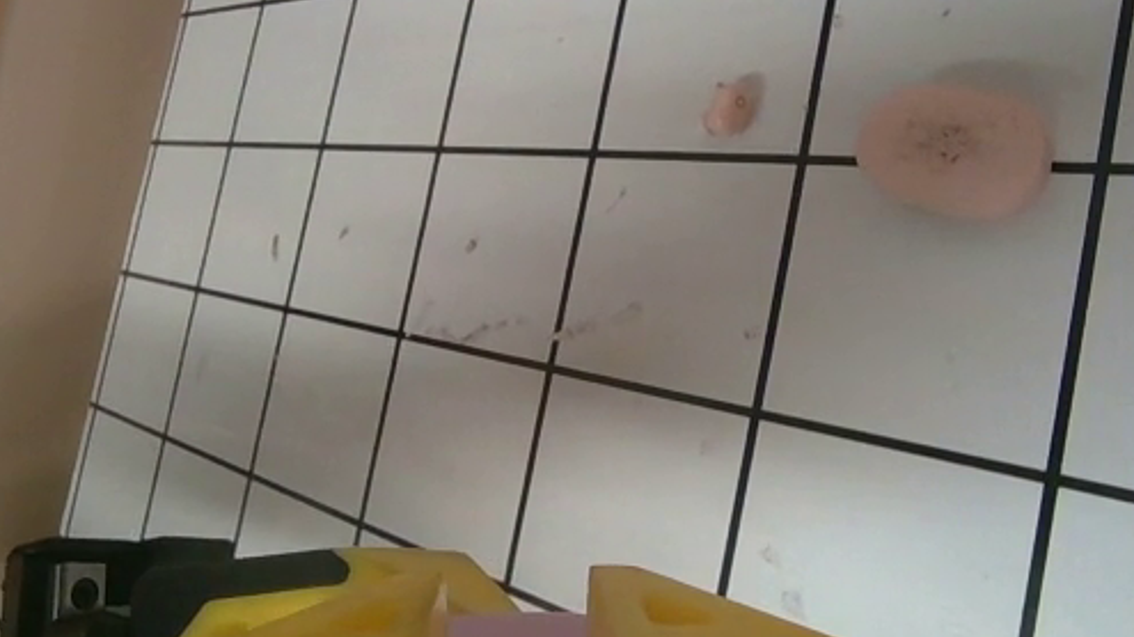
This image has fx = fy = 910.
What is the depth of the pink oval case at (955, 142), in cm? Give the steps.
Real size ≈ 4.3 cm
Edge pixels: (944, 215), (965, 86)
Size in the image = √((965 − 944)² + (215 − 86)²) = 131 px
Distance = focal length × real size / size in the image = 910 × 4.3 / 131 = 29.9 cm
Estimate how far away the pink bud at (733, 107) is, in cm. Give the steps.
Real size ≈ 3.0 cm
Edge pixels: (720, 137), (748, 74)
Size in the image = √((748 − 720)² + (137 − 74)²) = 69 px
Distance = focal length × real size / size in the image = 910 × 3.0 / 69 = 39.6 cm
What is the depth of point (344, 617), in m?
0.079
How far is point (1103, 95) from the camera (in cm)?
29.0
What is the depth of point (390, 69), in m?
0.518
